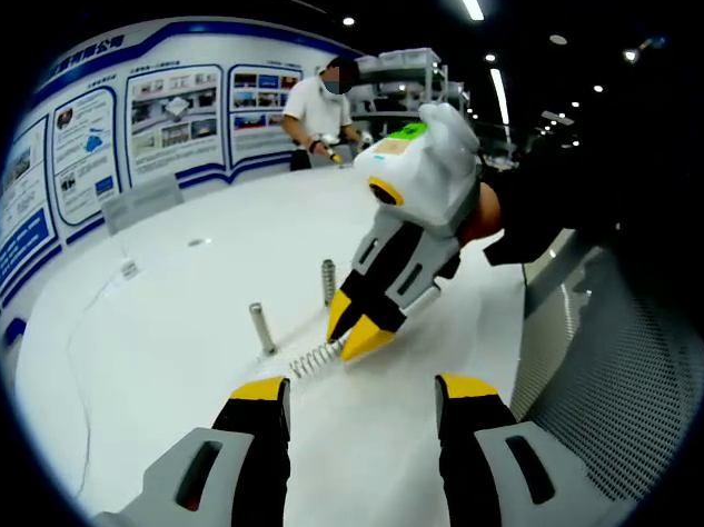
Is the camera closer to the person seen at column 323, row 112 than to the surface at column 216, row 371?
nope
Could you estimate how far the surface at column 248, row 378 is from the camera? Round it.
19 cm
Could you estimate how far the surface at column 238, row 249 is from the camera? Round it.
41 cm
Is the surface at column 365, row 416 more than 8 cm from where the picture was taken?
yep
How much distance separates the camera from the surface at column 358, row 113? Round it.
233 cm
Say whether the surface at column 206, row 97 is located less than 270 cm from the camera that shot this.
yep
